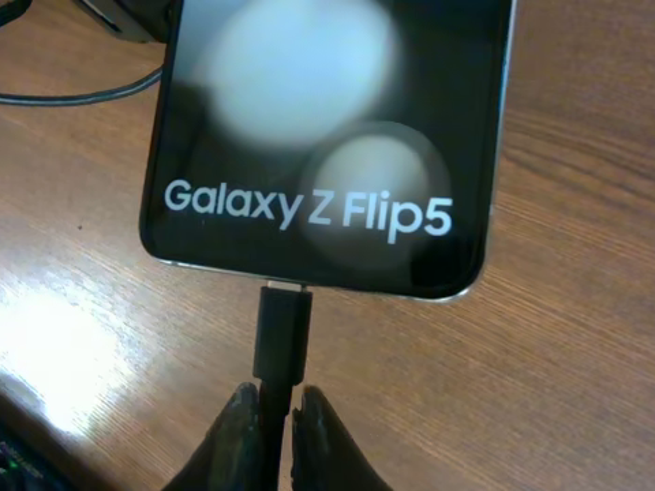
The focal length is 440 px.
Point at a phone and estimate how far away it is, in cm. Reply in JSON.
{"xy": [325, 138], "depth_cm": 8.9}
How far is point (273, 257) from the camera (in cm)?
8.9
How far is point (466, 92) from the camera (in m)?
0.084
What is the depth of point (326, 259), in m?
0.086
